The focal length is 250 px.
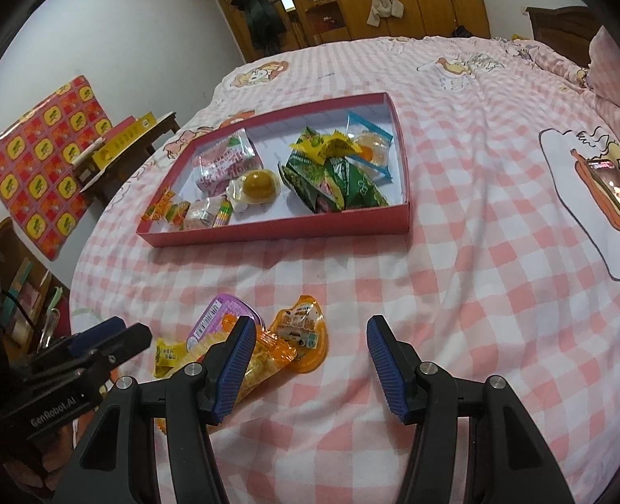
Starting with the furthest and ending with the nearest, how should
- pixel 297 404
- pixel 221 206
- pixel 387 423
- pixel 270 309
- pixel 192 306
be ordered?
pixel 221 206
pixel 192 306
pixel 270 309
pixel 297 404
pixel 387 423

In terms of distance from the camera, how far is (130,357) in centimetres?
11.8

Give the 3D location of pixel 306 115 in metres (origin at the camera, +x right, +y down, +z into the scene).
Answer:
(-0.004, -0.165, 0.267)

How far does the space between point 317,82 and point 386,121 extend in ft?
1.406

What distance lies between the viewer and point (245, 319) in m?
0.109

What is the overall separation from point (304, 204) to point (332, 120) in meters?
0.141

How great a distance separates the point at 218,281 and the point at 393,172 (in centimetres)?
17.5

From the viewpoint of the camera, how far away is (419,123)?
0.232 m

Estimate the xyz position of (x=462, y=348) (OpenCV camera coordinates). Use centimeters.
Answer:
(8.2, 5.1, 10.7)

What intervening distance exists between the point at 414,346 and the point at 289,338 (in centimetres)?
7.3

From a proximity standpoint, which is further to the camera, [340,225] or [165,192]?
[165,192]

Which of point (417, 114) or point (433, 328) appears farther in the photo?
point (417, 114)

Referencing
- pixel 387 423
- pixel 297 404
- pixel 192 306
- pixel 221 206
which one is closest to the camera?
pixel 387 423

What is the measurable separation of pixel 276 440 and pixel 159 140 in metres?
1.962

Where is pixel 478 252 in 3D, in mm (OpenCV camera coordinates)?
(108, 0, 132)

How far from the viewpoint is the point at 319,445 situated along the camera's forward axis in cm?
9.9

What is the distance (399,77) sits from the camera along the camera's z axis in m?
0.450

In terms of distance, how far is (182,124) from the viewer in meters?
1.715

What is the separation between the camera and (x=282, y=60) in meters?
0.850

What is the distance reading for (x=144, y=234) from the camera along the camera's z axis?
22.5 centimetres

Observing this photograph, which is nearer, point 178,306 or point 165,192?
point 178,306

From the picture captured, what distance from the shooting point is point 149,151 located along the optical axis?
1344 mm

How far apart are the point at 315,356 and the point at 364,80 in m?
0.574
